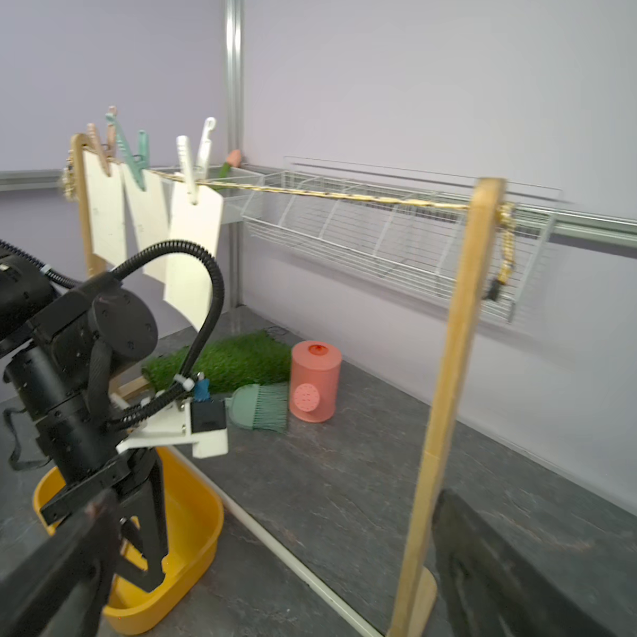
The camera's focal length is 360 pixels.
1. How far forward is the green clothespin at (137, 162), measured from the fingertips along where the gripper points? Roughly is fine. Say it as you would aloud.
three hundred seventy-six millimetres
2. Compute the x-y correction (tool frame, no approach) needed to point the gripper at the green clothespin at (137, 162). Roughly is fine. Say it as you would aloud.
one hundred sixty millimetres to the left; forty-six millimetres up
